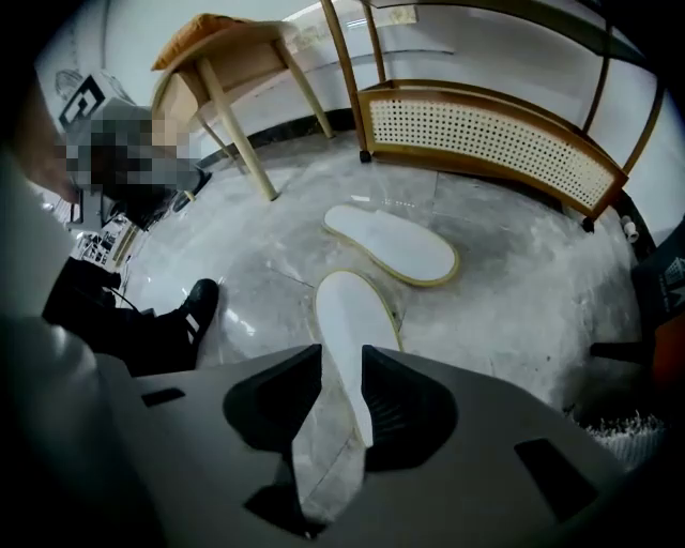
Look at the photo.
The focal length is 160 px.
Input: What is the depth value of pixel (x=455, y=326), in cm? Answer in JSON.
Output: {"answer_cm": 19.3}
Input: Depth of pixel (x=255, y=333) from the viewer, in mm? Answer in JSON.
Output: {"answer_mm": 261}
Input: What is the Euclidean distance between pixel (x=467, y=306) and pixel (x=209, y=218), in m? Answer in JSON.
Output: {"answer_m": 0.829}
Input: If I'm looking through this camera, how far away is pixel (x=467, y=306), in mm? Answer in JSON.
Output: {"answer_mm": 200}
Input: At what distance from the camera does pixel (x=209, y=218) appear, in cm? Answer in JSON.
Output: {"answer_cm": 52.6}
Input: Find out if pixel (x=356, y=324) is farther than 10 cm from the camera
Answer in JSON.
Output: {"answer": true}
